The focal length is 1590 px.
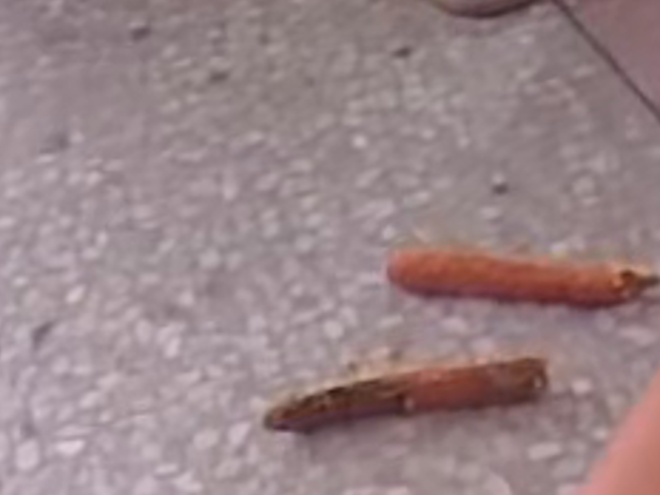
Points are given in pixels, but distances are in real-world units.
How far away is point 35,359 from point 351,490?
31.0 centimetres

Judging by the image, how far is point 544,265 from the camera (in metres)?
1.286

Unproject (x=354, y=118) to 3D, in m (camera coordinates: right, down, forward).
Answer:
(0.022, -0.120, 1.482)

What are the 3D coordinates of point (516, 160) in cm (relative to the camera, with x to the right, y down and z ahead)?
(16.4, -7.6, 139.7)

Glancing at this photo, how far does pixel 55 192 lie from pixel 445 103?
0.364m

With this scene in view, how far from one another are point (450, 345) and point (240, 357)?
16.8cm

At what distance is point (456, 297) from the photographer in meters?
1.278

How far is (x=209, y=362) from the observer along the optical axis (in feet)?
4.230

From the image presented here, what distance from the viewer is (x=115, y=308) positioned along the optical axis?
4.427 ft

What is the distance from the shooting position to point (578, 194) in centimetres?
136.0

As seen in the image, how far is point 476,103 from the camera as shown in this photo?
1.464m

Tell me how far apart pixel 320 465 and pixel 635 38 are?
1.868ft

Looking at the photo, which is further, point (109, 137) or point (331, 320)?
point (109, 137)

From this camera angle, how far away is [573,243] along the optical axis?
1.306 m

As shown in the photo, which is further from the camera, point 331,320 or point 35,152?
point 35,152

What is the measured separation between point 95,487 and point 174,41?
0.574 meters

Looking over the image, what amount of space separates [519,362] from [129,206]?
433mm

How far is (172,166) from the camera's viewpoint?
147.3 centimetres

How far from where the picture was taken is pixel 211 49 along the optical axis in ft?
5.301

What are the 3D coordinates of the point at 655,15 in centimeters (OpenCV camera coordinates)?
(31.7, -22.6, 152.0)
